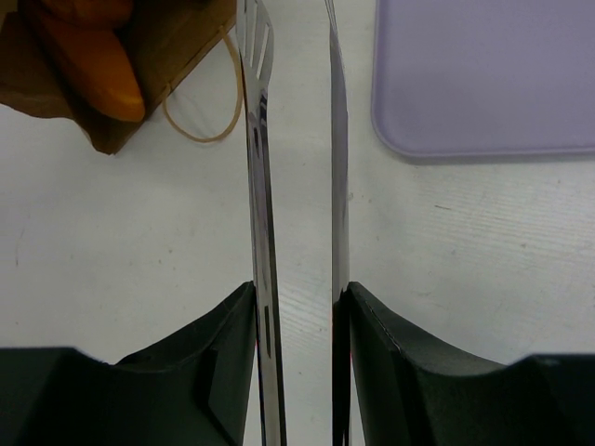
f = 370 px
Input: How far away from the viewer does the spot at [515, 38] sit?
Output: 227mm
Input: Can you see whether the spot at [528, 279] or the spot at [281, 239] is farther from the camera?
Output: the spot at [281, 239]
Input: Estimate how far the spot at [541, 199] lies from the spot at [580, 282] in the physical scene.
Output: 52mm
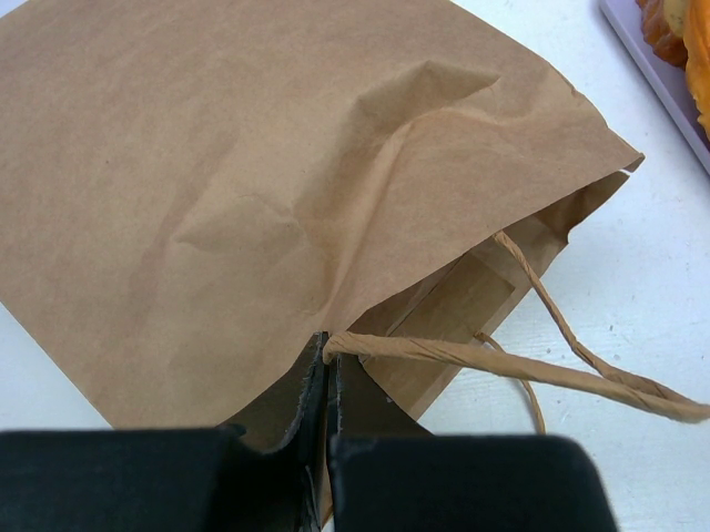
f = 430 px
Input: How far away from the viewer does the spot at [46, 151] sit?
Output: 210mm
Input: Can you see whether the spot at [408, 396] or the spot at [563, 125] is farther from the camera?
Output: the spot at [408, 396]
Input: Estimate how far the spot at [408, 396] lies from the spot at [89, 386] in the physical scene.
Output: 170mm
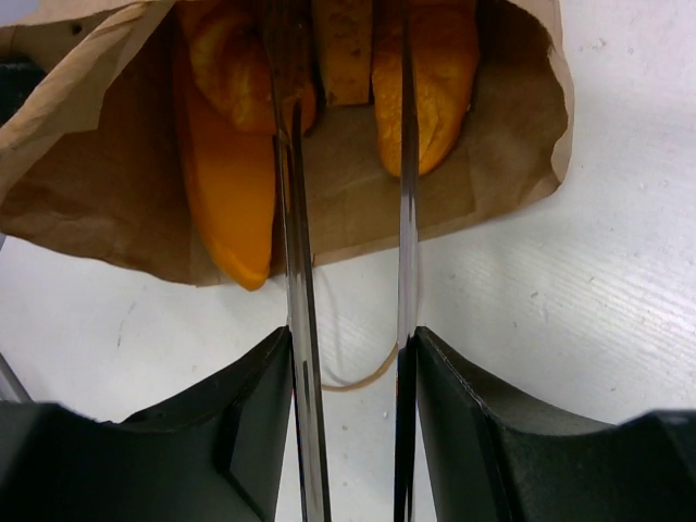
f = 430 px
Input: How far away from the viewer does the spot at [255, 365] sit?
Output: 104mm
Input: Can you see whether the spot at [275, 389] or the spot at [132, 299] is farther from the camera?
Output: the spot at [132, 299]
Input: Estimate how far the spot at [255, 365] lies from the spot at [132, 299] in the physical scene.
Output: 324mm
